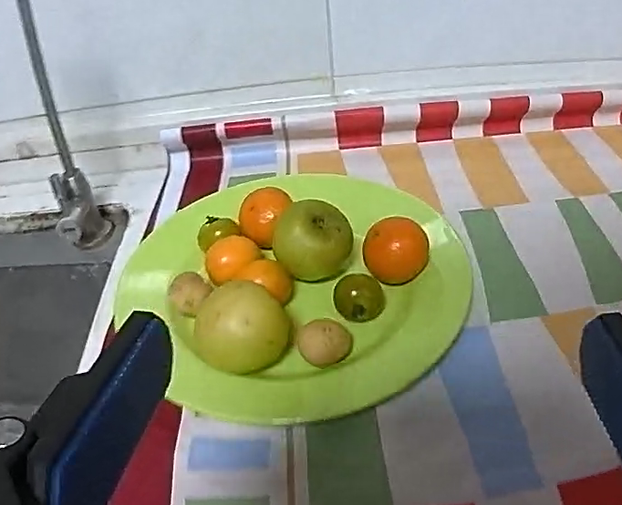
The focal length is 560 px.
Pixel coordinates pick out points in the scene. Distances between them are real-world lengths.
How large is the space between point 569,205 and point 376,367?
21.7 centimetres

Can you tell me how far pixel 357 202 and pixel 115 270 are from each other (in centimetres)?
18.7

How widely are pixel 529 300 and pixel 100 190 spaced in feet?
1.229

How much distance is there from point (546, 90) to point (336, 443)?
37.2 centimetres

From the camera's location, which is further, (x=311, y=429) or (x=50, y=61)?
(x=50, y=61)

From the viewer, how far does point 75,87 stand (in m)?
0.474

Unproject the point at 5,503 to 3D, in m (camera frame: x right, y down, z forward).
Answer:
(-0.043, 0.036, 0.064)

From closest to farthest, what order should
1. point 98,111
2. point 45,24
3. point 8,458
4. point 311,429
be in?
1. point 8,458
2. point 311,429
3. point 45,24
4. point 98,111

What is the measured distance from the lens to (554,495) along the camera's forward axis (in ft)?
0.750

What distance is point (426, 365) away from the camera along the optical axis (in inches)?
11.07

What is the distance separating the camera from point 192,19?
43.9 centimetres

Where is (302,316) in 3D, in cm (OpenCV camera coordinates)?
(-0.6, 3.9, 33.7)

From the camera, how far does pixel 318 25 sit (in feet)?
1.465

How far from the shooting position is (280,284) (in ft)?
1.095

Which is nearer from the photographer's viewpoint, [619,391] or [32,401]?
[619,391]

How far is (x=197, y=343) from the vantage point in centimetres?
29.4

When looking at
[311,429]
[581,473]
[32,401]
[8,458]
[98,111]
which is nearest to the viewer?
[8,458]

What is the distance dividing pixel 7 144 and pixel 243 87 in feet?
0.817

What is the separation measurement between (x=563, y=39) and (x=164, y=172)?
0.391 m

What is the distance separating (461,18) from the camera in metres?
0.444

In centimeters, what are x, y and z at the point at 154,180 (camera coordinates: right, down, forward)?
(-14.2, -6.2, 49.2)

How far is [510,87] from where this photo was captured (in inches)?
18.70

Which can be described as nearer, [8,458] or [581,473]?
[8,458]
